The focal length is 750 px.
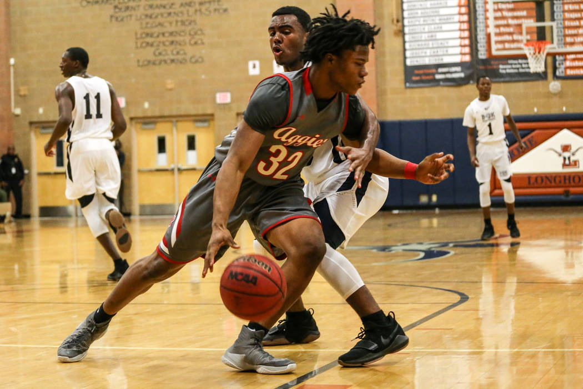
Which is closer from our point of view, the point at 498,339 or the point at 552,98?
the point at 498,339

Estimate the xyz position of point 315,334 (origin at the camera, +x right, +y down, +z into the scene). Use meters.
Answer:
(0.12, 0.72, 3.87)

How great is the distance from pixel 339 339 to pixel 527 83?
13.1m

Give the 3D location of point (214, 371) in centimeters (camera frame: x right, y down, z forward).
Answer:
(-34, 77, 329)

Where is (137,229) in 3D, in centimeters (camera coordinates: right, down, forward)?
(-268, 62, 1316)

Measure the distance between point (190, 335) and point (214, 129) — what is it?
13593 millimetres

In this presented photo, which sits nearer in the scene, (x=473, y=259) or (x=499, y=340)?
(x=499, y=340)

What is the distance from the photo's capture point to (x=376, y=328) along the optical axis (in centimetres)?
337

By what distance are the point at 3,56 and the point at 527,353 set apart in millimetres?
17384

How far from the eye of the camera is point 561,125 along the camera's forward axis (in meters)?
15.3

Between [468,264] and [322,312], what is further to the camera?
[468,264]

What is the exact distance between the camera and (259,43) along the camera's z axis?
16812 millimetres

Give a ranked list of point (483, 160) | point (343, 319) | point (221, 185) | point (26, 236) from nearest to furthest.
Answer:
point (221, 185) < point (343, 319) < point (483, 160) < point (26, 236)

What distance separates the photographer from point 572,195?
15.3m

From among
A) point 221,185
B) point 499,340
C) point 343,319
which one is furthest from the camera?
point 343,319

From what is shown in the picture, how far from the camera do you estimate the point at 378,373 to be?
3.16 meters

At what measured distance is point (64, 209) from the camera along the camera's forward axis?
60.3ft

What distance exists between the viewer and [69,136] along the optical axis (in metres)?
6.84

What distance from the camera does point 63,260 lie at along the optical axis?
843 cm

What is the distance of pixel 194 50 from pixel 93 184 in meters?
11.0

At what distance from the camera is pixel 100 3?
17641 mm

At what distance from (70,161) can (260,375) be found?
410 cm

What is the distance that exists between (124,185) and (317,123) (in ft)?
49.2
